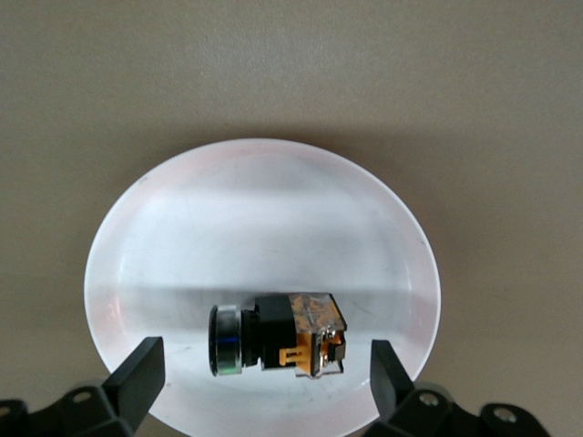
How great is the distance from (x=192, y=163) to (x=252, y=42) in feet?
0.208

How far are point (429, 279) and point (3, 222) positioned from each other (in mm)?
231

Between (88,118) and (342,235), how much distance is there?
14.2 cm

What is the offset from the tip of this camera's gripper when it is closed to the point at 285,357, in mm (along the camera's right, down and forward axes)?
(7, 6, 5)

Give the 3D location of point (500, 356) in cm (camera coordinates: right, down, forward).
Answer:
(12.7, 8.4, 21.4)

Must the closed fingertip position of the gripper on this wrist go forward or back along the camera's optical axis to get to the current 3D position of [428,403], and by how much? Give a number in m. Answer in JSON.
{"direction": "back", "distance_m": 0.062}

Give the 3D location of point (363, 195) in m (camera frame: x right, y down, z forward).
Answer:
(0.035, -0.012, 0.177)

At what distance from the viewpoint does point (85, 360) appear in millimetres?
217

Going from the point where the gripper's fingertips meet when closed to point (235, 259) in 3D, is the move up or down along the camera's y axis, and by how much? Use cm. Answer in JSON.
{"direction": "up", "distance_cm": 3.8}

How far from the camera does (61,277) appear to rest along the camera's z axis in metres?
0.200

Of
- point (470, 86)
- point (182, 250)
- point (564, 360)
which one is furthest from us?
point (564, 360)

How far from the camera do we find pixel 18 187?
0.607ft

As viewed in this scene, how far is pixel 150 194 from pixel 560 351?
25.4 cm

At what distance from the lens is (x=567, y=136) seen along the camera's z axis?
0.175 meters

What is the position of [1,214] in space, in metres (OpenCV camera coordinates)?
(-0.159, -0.003, 0.189)

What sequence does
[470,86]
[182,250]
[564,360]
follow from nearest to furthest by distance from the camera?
[470,86]
[182,250]
[564,360]

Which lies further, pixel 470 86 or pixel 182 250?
pixel 182 250

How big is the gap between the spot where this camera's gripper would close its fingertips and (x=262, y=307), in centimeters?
2.5

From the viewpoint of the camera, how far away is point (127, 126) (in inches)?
6.91

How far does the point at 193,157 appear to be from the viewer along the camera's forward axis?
0.531 feet

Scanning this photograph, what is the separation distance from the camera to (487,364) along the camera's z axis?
21.6 centimetres

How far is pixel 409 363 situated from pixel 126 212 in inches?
6.76

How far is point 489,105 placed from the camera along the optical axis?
0.563 feet

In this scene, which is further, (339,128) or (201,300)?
(201,300)

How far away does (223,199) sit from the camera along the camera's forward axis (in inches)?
7.22

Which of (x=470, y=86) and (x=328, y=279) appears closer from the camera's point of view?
(x=470, y=86)

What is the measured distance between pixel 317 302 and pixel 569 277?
0.145m
